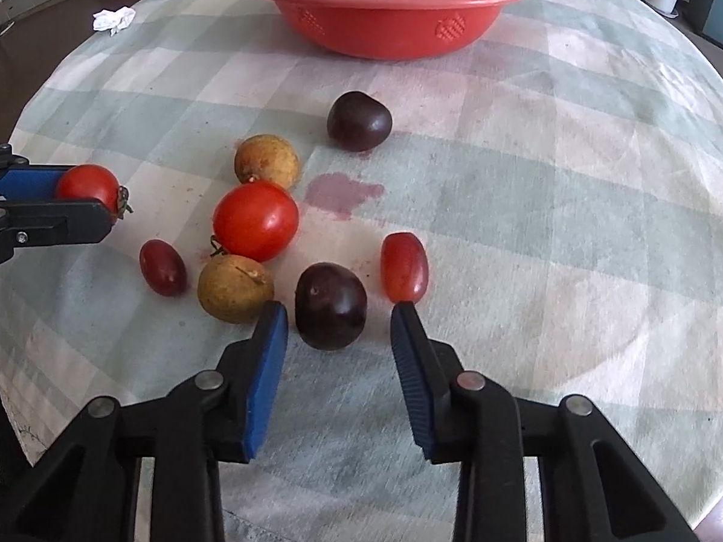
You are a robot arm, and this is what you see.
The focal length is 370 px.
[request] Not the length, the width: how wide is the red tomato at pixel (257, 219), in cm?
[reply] It's about 3.2 centimeters across.
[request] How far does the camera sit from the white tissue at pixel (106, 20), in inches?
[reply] The white tissue at pixel (106, 20) sits about 11.7 inches away.
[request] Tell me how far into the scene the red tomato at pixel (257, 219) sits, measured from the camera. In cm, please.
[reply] 13.4 centimeters, roughly.
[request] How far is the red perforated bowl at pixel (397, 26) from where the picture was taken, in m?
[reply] I'd estimate 0.167 meters.
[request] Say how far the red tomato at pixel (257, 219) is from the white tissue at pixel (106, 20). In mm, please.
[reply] About 343 millimeters, straight-line.
